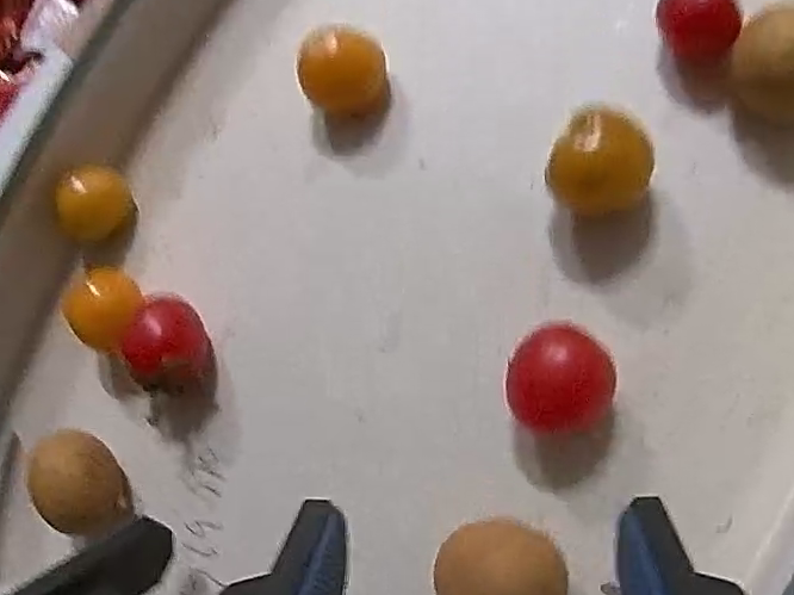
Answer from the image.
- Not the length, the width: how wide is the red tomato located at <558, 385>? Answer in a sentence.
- The red tomato located at <558, 385> is roughly 21 millimeters across.
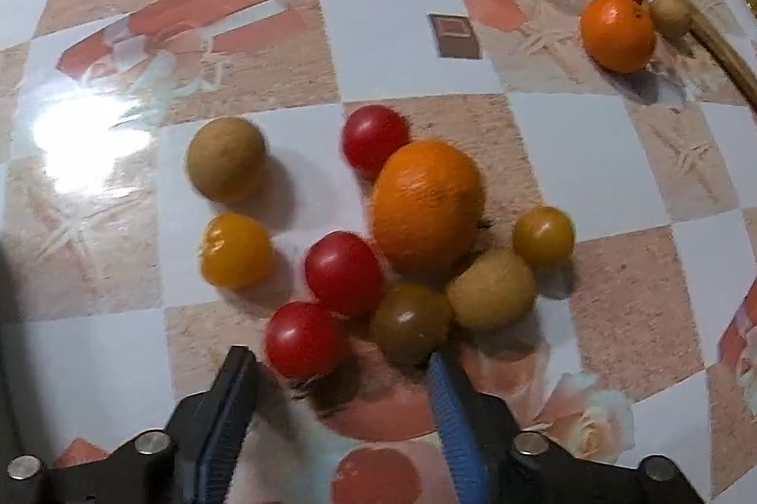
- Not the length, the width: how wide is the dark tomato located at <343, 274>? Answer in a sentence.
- The dark tomato located at <343, 274> is roughly 19 millimeters across.
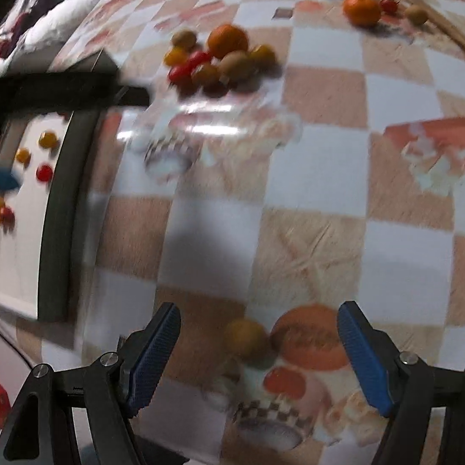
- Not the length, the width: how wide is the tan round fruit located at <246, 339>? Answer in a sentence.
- The tan round fruit located at <246, 339> is roughly 25 millimeters across.
